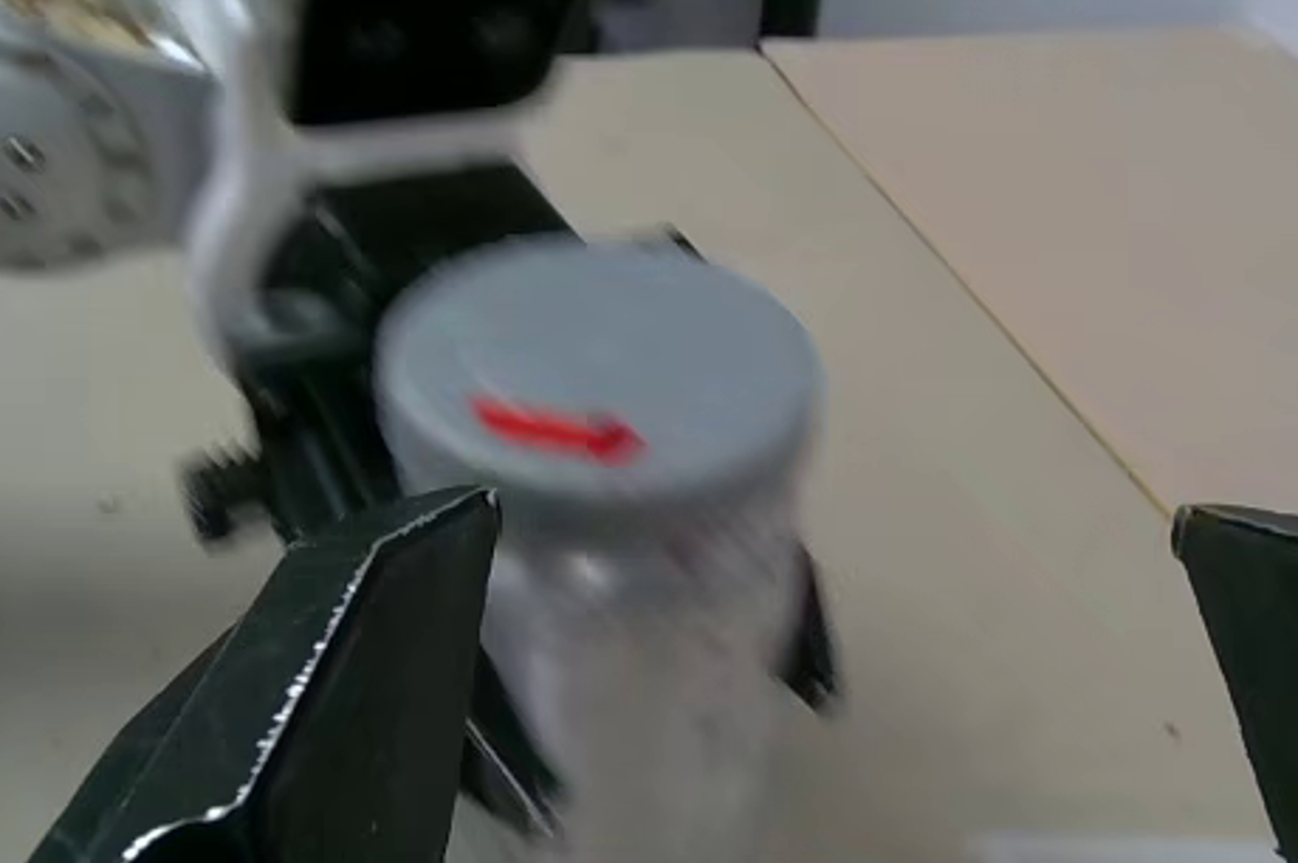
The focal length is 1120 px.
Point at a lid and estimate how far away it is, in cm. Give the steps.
Location: (608, 382)
Opposite edges: (376, 382), (819, 382)
Size in the image = 819 - 376 = 443 px
Real size: about 4.9 cm
Depth = focal length * real size / size in the image = 1120 * 4.9 / 443 = 12.4 cm
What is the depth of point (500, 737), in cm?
12.9
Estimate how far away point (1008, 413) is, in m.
0.412
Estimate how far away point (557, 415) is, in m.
0.117
